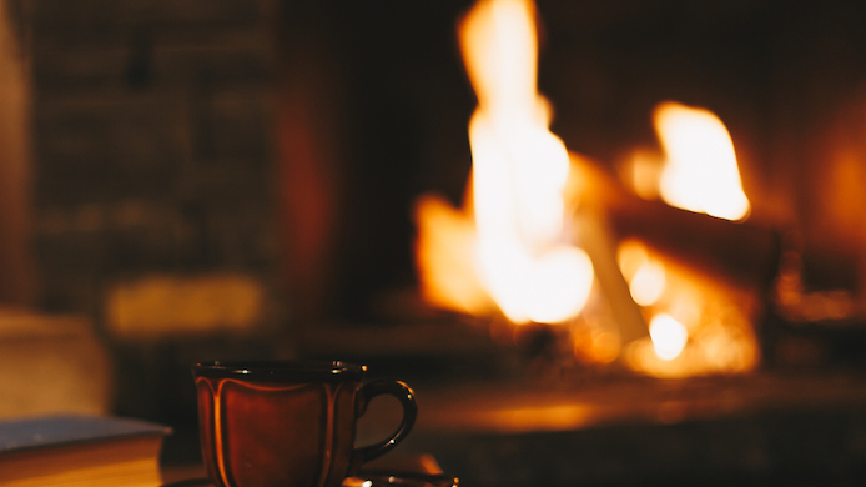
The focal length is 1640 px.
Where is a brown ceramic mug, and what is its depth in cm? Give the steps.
Location: (287, 427)
Edges: (201, 435), (414, 416)
Size in pixels = sqrt((414 - 201)^2 + (435 - 416)^2) = 214 px
Real size ≈ 10.3 cm
Distance = focal length * real size / size in pixels = 1640 * 10.3 / 214 = 78.9 cm
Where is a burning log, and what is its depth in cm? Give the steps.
Location: (689, 234)
Edges: (573, 171), (779, 272)
Size in pixels = sqrt((779 - 573)^2 + (272 - 171)^2) = 229 px
Real size ≈ 25.3 cm
Distance = focal length * real size / size in pixels = 1640 * 25.3 / 229 = 181.2 cm
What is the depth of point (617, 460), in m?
1.501
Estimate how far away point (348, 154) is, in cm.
188.9
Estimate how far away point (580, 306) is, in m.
1.864
